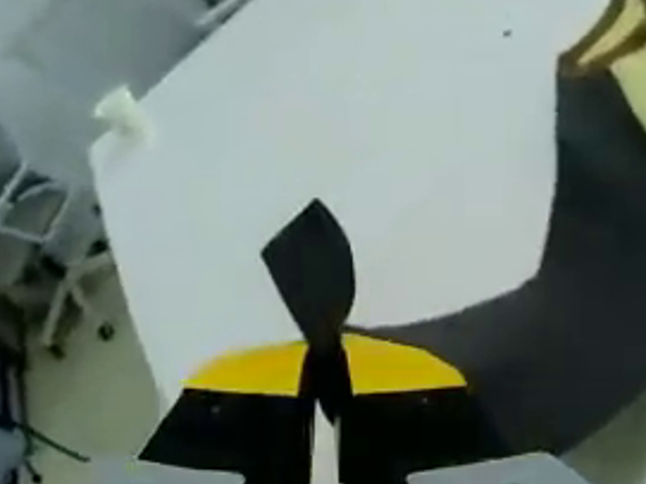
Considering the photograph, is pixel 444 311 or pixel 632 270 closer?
pixel 632 270

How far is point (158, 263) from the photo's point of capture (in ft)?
1.81

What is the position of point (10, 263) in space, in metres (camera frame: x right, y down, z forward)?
(-1.103, 0.142, 1.575)

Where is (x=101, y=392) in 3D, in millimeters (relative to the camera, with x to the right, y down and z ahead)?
(-757, 567, 1616)

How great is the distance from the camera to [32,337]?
203.2 centimetres

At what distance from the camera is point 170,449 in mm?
74

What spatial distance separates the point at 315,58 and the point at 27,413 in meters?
1.91

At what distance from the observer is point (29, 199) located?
179.4cm

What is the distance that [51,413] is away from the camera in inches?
65.95

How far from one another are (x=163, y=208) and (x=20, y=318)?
1.97 m

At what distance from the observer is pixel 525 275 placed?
32.3 centimetres

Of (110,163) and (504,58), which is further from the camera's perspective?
(110,163)

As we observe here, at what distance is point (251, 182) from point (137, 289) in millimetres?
179

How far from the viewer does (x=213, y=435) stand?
0.261 ft

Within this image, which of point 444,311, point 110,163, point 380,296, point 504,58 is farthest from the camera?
point 110,163

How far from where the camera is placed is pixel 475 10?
50.5cm

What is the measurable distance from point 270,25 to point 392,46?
30.6 centimetres

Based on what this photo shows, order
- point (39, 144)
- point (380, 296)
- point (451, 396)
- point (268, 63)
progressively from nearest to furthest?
1. point (451, 396)
2. point (380, 296)
3. point (268, 63)
4. point (39, 144)

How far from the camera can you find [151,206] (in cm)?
63.4

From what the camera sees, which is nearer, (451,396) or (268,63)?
(451,396)

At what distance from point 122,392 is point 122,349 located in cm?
17.5

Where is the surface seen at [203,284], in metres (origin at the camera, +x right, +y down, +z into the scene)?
(-0.116, 0.045, 0.490)

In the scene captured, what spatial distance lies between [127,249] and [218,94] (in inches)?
10.73
